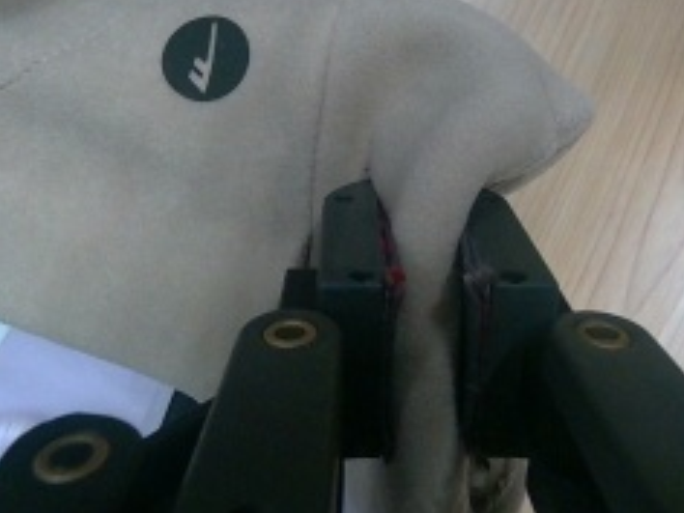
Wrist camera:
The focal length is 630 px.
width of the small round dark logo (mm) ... 17
